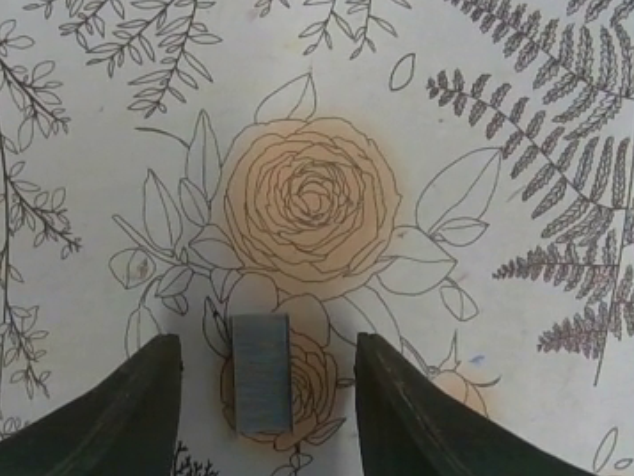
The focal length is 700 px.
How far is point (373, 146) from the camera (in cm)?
15.5
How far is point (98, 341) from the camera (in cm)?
15.3
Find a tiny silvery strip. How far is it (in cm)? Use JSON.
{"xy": [260, 336], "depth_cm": 15.4}
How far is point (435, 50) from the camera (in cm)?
15.5
